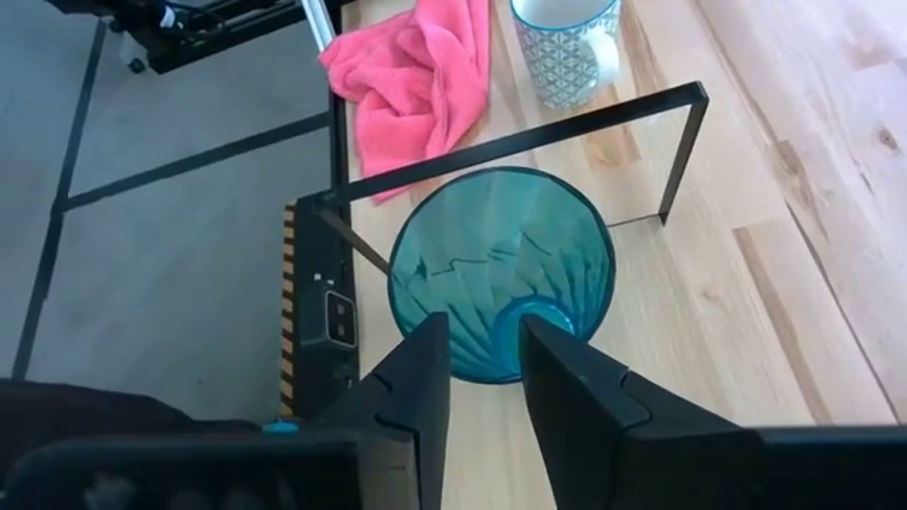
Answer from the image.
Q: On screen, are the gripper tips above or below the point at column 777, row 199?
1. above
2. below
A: 2. below
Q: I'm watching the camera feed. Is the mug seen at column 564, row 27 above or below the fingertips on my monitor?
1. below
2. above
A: 2. above
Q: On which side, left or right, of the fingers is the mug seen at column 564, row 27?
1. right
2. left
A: 1. right
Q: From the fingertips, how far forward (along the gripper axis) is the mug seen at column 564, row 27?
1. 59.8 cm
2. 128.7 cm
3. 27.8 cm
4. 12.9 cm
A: 3. 27.8 cm
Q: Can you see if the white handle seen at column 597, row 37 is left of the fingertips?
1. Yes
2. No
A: 2. No
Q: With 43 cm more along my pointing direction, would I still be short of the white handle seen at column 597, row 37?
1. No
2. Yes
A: 1. No
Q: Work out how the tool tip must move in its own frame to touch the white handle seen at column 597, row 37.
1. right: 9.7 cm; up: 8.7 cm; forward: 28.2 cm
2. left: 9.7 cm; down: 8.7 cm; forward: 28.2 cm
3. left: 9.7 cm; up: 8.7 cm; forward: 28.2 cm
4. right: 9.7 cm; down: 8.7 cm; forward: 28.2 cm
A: 1. right: 9.7 cm; up: 8.7 cm; forward: 28.2 cm
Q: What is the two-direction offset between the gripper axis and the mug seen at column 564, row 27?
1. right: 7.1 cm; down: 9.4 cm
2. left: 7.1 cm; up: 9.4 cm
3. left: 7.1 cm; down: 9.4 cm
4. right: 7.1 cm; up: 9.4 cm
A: 4. right: 7.1 cm; up: 9.4 cm
